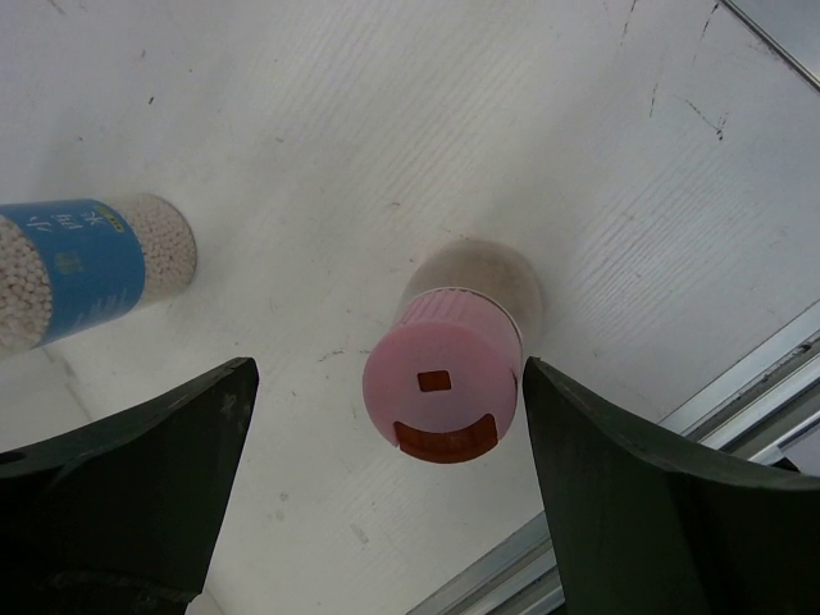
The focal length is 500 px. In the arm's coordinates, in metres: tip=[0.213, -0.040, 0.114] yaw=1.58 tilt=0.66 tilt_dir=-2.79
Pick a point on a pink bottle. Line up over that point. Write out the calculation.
Pink bottle: pixel (442, 392)
Going straight down, the gripper lands at: (389, 371)
Offset right in the picture ≈ 0.017 m
Offset up in the picture ≈ -0.003 m
Picture right, in the arm's axes = (cos(yaw), sin(yaw)) = (cos(1.58), sin(1.58)) = (-0.009, 1.000)
Picture up, in the arm's axes = (-sin(yaw), cos(yaw)) = (-1.000, -0.009)
Move = offset right · picture right + offset up · picture up = 0.017 · (-0.009, 1.000) + (-0.003) · (-1.000, -0.009) = (0.003, 0.017) m
Target = tip + move = (0.213, -0.040) + (0.003, 0.017) = (0.216, -0.023) m
Distance to move = √(0.003² + 0.017²) = 0.017 m
Lined up to begin with (within 0.02 m)? 0.017 < 0.02, so yes
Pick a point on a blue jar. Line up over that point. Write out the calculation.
Blue jar: pixel (77, 269)
Going straight down, the gripper lands at: (389, 371)
Offset right in the picture ≈ -0.140 m
Offset up in the picture ≈ 0.019 m
Picture right, in the arm's axes = (cos(yaw), sin(yaw)) = (cos(1.58), sin(1.58)) = (-0.009, 1.000)
Picture up, in the arm's axes = (-sin(yaw), cos(yaw)) = (-1.000, -0.009)
Move = offset right · picture right + offset up · picture up = -0.140 · (-0.009, 1.000) + 0.019 · (-1.000, -0.009) = (-0.018, -0.140) m
Target = tip + move = (0.213, -0.040) + (-0.018, -0.140) = (0.195, -0.180) m
Distance to move = √((-0.018)² + (-0.140)²) = 0.141 m
Lined up to begin with (within 0.02 m)? 0.141 ≥ 0.02, so no
